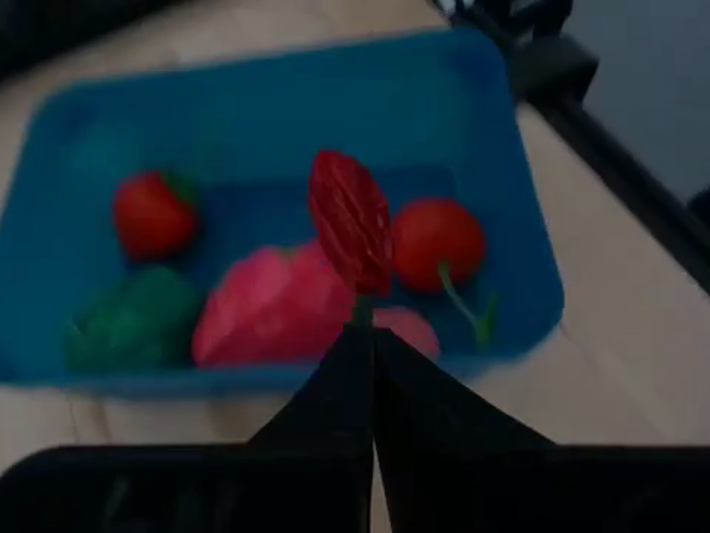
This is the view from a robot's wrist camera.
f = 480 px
I'd like the distance from the camera to the red tomato at pixel 438,243. (Unit: cm) Digits only.

19.6

How far from the spot at 86,324 is the spot at 135,367? (Unit: cm) Digits only.

2.5

What depth does the camera see the red strawberry at pixel 154,218 at? (Unit: cm) Digits only.

20.6

How much distance separates the camera from the spot at 86,324? (Unit: cm) Digits only.

17.0

